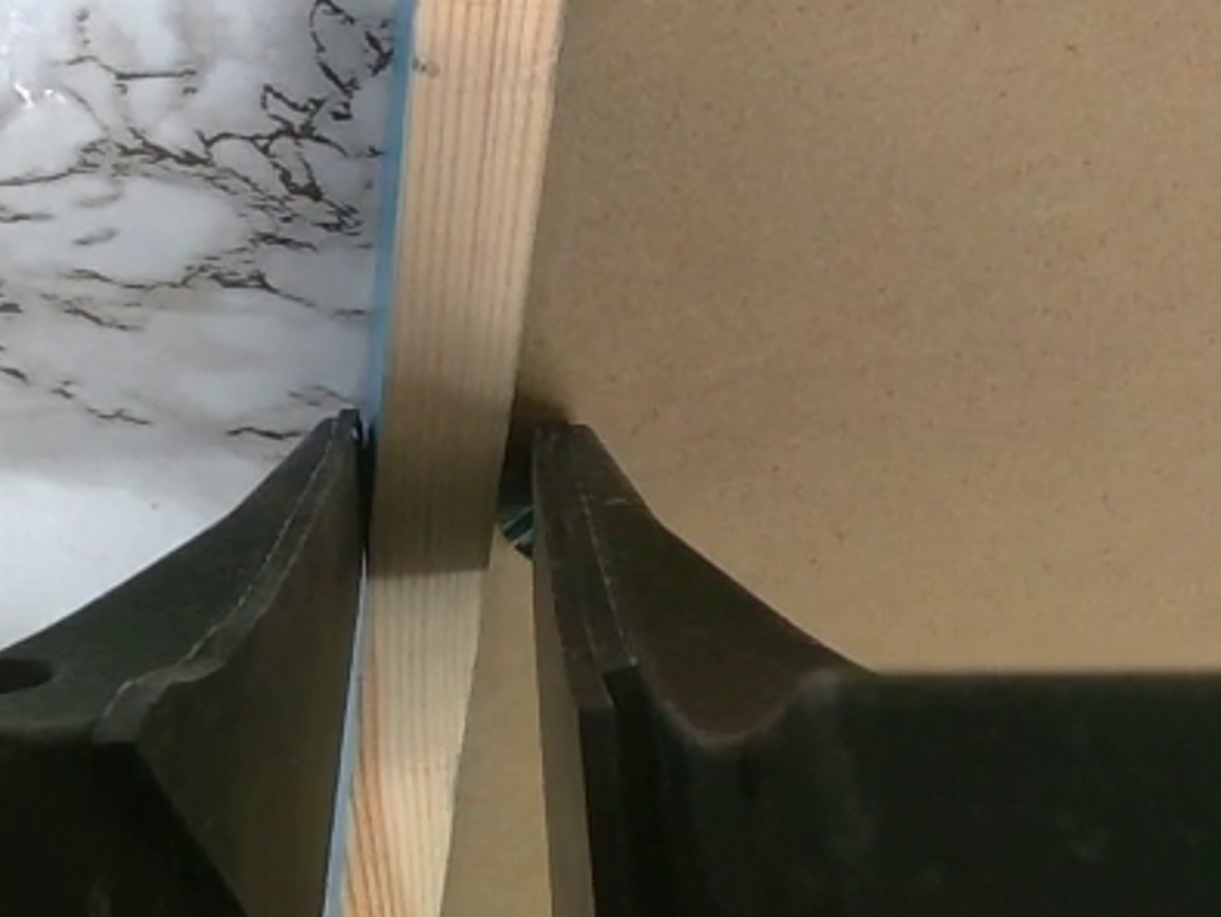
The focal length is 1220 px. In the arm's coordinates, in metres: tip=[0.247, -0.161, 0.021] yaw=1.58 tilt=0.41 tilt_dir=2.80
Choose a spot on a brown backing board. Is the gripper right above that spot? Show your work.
Brown backing board: at (1014, 240)
Going straight down, the gripper lands at: (458, 455)
Gap right in the image ≈ 0.072 m
Gap up in the image ≈ 0.021 m
Image right, in the arm's axes = (cos(yaw), sin(yaw)) = (cos(1.58), sin(1.58)) = (-0.009, 1.000)
Image up, in the arm's axes = (-sin(yaw), cos(yaw)) = (-1.000, -0.009)
Move = gap right · image right + gap up · image up = 0.072 · (-0.009, 1.000) + 0.021 · (-1.000, -0.009) = (-0.022, 0.072) m
New position = tip + move = (0.247, -0.161) + (-0.022, 0.072) = (0.225, -0.089) m
Length of the move = √((-0.022)² + 0.072²) = 0.075 m
Lined up (within 0.02 m)? 0.075 ≥ 0.02, so no
